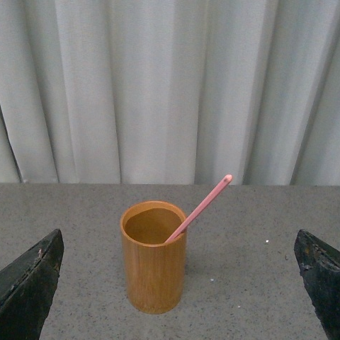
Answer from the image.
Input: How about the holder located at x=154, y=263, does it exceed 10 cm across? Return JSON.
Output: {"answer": false}
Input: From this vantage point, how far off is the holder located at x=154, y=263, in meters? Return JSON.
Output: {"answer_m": 0.325}
